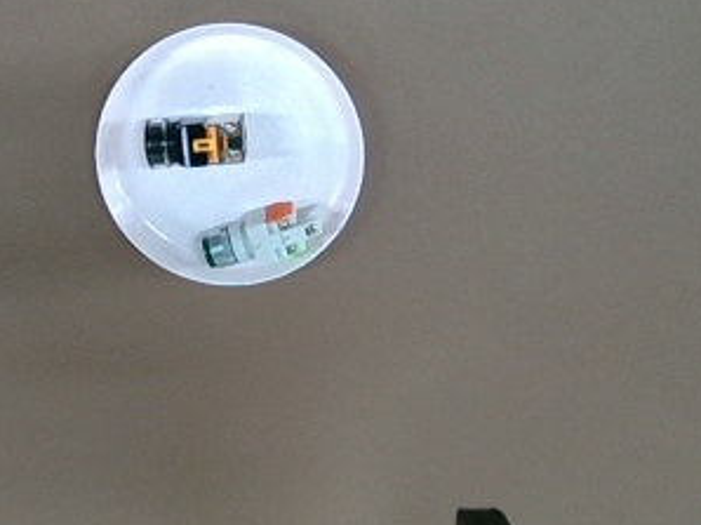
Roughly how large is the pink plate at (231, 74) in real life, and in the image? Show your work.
Actual size ≈ 18.6 cm
Edge pixels: (95, 154), (363, 154)
Size in pixels = 363 − 95 = 268 px
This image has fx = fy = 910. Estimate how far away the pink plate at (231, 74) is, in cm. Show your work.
Distance from the camera = focal length × actual size / size in pixels = 910 × 18.6 / 268 = 63.2 cm
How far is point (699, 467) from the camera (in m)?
0.696
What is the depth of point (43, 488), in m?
0.727
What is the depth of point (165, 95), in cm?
62.9
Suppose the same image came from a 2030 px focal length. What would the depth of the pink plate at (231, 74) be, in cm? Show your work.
Distance from the camera = focal length × actual size / size in pixels = 2030 × 18.6 / 268 = 140.9 cm
